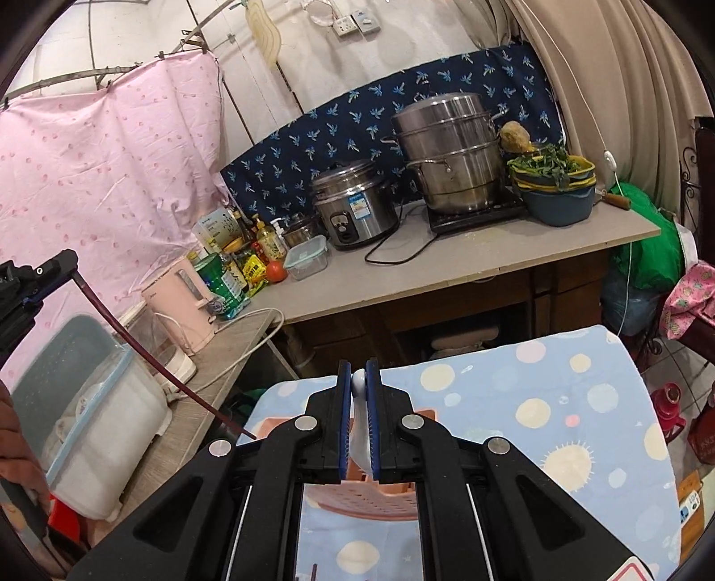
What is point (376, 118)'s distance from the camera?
87.0 centimetres

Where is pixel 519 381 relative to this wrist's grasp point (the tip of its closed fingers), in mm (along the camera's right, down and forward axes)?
(224, 77, 201)

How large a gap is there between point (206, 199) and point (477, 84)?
1.21m

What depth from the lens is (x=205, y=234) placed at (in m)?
1.01

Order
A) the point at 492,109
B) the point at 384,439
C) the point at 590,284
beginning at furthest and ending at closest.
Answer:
the point at 492,109, the point at 590,284, the point at 384,439

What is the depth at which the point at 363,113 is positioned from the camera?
2.843ft

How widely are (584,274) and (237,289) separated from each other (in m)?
1.08

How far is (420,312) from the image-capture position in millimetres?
739

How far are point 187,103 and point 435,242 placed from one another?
1.18m

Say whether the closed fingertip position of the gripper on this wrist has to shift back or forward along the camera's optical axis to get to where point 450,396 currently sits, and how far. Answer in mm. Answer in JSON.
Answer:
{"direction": "forward", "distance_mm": 238}

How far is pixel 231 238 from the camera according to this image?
1.12 metres

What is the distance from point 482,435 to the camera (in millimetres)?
293

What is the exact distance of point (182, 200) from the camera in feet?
2.98

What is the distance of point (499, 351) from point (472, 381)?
0.07m

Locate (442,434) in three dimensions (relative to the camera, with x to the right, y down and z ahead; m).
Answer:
(0.022, 0.035, 0.065)

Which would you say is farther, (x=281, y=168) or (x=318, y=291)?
(x=281, y=168)

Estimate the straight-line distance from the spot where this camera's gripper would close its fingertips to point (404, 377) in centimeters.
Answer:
32.8

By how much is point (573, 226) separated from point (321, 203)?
0.74 meters

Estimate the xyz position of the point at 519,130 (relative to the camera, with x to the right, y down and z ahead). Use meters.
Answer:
(0.478, -0.510, 0.611)

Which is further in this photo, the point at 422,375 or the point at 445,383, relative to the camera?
the point at 422,375

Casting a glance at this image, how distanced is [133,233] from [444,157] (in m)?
0.96

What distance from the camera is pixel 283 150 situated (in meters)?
1.00

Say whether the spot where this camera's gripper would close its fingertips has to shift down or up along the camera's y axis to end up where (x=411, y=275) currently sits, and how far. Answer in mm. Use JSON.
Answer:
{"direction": "up", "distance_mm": 95}

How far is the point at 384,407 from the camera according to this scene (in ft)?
0.26

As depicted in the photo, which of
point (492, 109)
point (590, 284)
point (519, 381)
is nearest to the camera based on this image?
point (519, 381)

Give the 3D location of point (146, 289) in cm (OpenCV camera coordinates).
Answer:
(-58.0, -3.0, 59.2)
